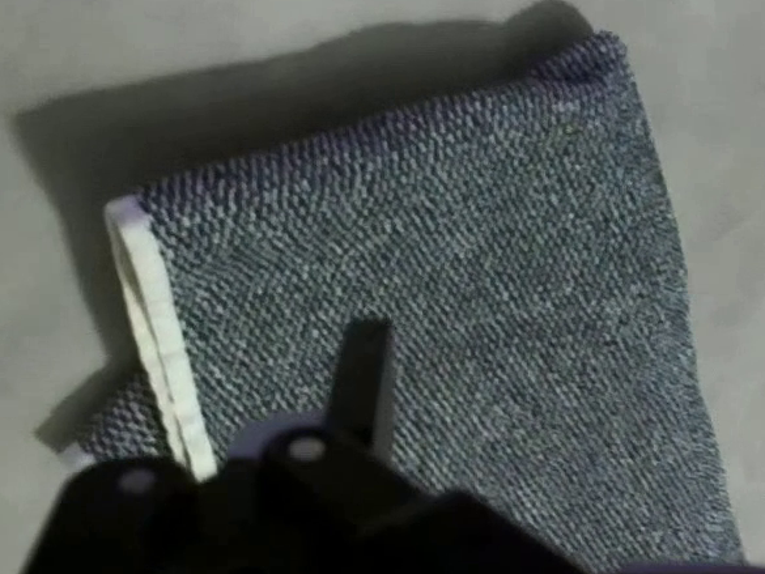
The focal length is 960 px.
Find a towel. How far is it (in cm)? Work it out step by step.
Position in the image: (453, 255)
Edges: (101, 411), (687, 294)
Span in the image = √((687 - 101)² + (411 - 294)²) = 598 px
Real span ≈ 21.3 cm
Distance from the camera = focal length · real span / span in the image = 960 · 21.3 / 598 = 34.2 cm
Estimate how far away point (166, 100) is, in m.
0.294
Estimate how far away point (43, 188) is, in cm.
28.6
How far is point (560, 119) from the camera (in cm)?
33.0
